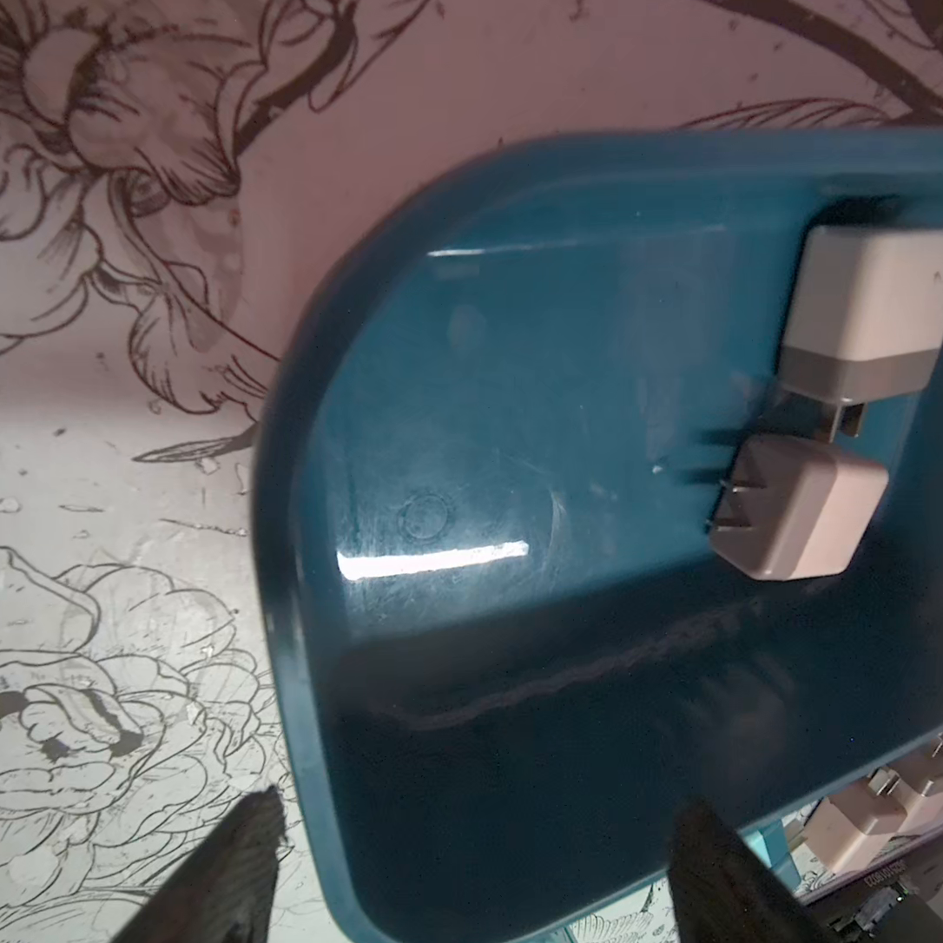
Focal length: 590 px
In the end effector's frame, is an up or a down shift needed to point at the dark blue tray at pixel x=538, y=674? down
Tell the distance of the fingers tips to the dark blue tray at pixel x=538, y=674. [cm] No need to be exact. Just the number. 10
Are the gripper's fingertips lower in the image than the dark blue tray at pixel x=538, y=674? yes
